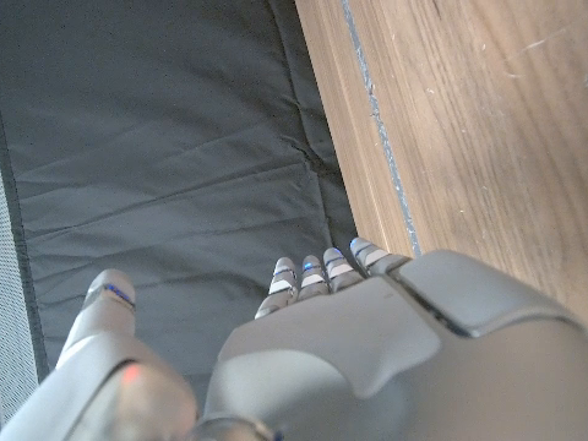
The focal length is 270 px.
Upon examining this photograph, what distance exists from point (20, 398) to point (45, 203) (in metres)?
1.137

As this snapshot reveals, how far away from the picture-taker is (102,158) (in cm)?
64.8

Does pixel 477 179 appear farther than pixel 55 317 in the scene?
No

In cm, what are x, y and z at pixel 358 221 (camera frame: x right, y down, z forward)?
(12.0, 0.2, 53.2)

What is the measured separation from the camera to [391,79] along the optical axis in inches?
10.12

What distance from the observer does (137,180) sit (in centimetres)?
63.7

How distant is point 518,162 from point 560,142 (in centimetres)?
2.3

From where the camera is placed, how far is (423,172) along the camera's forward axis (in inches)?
9.51

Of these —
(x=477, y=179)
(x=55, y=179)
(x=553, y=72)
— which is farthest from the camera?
(x=55, y=179)

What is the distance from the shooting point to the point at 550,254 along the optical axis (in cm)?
14.0

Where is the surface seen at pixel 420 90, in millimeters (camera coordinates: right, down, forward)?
(94, -90, 216)

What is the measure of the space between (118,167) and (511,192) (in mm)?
743

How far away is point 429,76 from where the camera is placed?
0.202 m

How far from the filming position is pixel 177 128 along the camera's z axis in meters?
0.633

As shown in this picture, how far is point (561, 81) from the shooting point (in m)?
0.117

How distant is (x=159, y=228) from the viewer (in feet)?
2.059

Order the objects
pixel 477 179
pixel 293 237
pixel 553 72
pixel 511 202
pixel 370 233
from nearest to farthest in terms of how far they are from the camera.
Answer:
1. pixel 553 72
2. pixel 511 202
3. pixel 477 179
4. pixel 370 233
5. pixel 293 237

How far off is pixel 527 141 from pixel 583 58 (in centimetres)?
3.6

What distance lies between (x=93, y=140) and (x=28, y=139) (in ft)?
0.639

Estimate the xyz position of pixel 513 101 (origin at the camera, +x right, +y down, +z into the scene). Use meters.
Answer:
(0.104, -0.052, 0.140)

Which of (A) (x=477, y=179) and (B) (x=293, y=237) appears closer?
(A) (x=477, y=179)

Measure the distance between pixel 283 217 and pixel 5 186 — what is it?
75.2 centimetres

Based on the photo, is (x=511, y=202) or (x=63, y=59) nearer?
(x=511, y=202)
